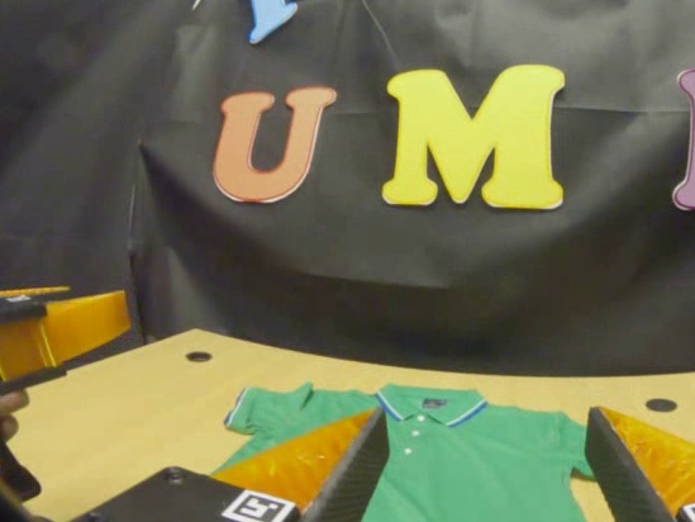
What's the depth of the shirt @ (465, 518) in this frame?
32.6 centimetres
Which is further into the scene, the point at (204, 319) or the point at (512, 264)?
The point at (204, 319)
Work out how far the point at (377, 450) is from the camera's viewpoint.
14.5 centimetres
For this photo, is the point at (177, 238) or the point at (381, 318) closer to the camera?
The point at (381, 318)
how far the point at (369, 104) from the shirt @ (465, 518)
81.3 centimetres
What's the length of the vector from the point at (688, 79) to the point at (512, 264)?
53.0 centimetres
Does the camera see the point at (688, 79) from a shorter distance than the point at (369, 104)? Answer yes or no.
Yes
